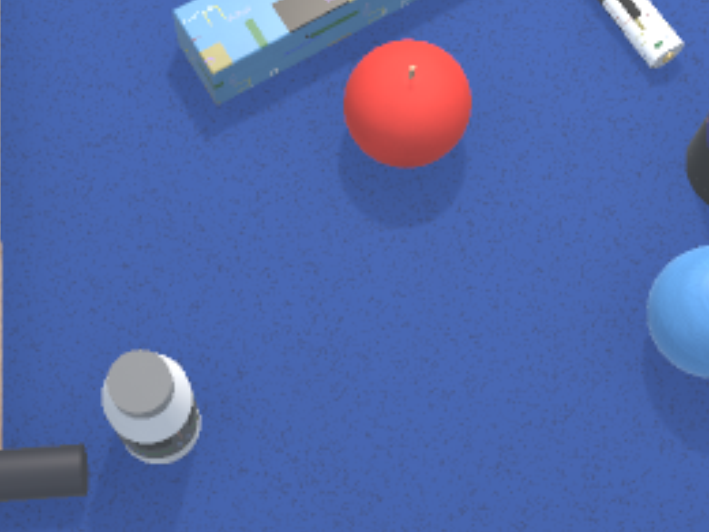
What's the distance to the spot at pixel <672, 159> from the camera position?
Approximately 0.750 meters

Tell me the distance between the camera and the battery near <631, 9>.
Approximately 0.757 meters

For this image, determine the depth of the bottle near <151, 407>.
Approximately 0.603 meters

What's the distance from my viewpoint to the spot at pixel <612, 102>?
Approximately 0.760 meters

Estimate depth: the spot at pixel <9, 465>.
Approximately 0.655 meters

What's the depth of the spot at pixel <394, 143> in this frame?
Approximately 0.698 meters

Less than 0.35 meters between the lens and the spot at pixel <377, 6>? Return a boolean.
False

If you measured straight from the battery near <631, 9> to the bottle near <151, 407> with a ruler, what would you get?
Approximately 0.354 meters

